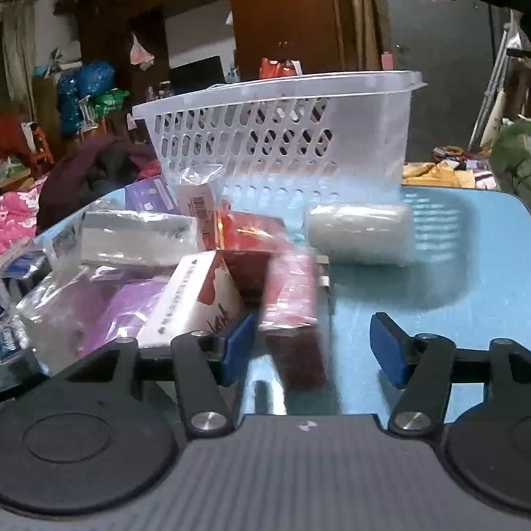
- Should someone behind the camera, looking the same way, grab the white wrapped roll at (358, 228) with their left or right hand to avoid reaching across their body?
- right
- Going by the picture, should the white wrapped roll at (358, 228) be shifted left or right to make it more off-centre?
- right
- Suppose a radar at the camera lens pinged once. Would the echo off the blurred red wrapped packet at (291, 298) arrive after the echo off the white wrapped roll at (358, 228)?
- no
